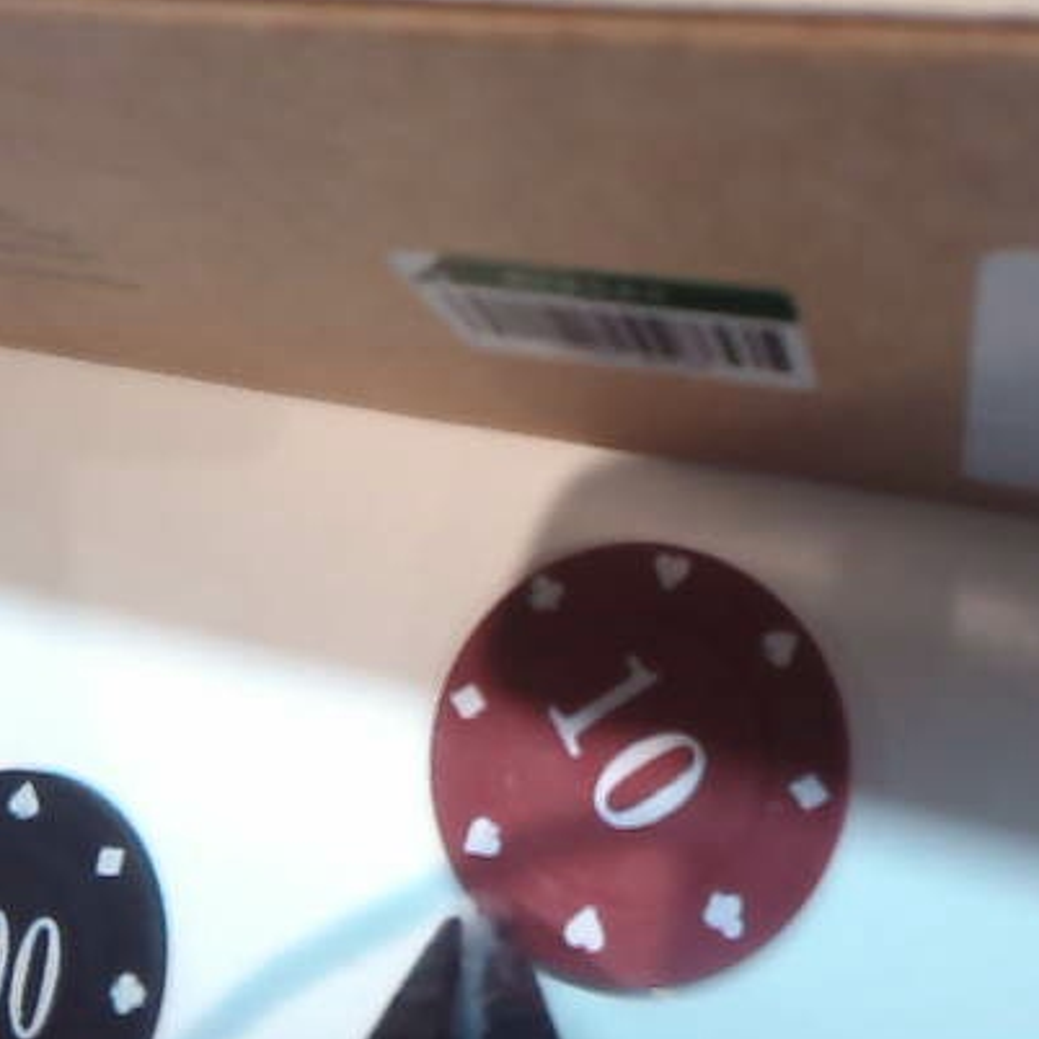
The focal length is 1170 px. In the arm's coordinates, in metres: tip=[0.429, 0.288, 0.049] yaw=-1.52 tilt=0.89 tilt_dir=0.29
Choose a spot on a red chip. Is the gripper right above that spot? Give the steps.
Red chip: at (642, 766)
Where the gripper would land: (515, 917)
Error right in the image ≈ 0.012 m
Error up in the image ≈ 0.013 m
Image right, in the arm's axes = (cos(yaw), sin(yaw)) = (cos(-1.52), sin(-1.52)) = (0.051, -0.999)
Image up, in the arm's axes = (-sin(yaw), cos(yaw)) = (0.999, 0.051)
Move = error right × image right + error up × image up = 0.012 × (0.051, -0.999) + 0.013 × (0.999, 0.051) = (0.014, -0.011) m
Goal = tip + move = (0.429, 0.288) + (0.014, -0.011) = (0.443, 0.277) m
Length of the move = √(0.014² + (-0.011)²) = 0.018 m
Lined up (within 0.02 m)? 0.018 < 0.02, so yes
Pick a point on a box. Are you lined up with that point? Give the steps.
Box: at (264, 213)
Where the gripper would land: (515, 917)
Error right in the image ≈ -0.003 m
Error up in the image ≈ 0.045 m
Image right, in the arm's axes = (cos(yaw), sin(yaw)) = (cos(-1.52), sin(-1.52)) = (0.051, -0.999)
Image up, in the arm's axes = (-sin(yaw), cos(yaw)) = (0.999, 0.051)
Move = error right × image right + error up × image up = -0.003 × (0.051, -0.999) + 0.045 × (0.999, 0.051) = (0.045, 0.005) m
Goal = tip + move = (0.429, 0.288) + (0.045, 0.005) = (0.474, 0.293) m
Length of the move = √(0.045² + 0.005²) = 0.045 m
Lined up (within 0.02 m)? 0.045 ≥ 0.02, so no
